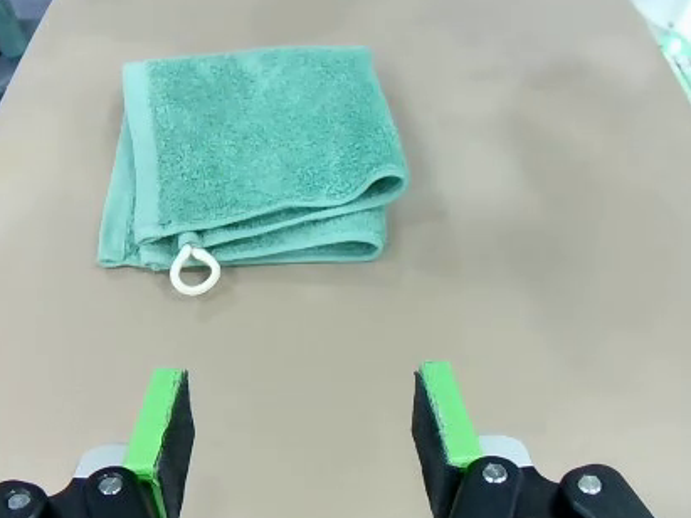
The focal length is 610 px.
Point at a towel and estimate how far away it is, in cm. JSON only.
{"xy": [261, 157], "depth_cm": 40.2}
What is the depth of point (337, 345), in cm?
34.0
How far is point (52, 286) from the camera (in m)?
0.364
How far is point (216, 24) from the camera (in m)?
0.514
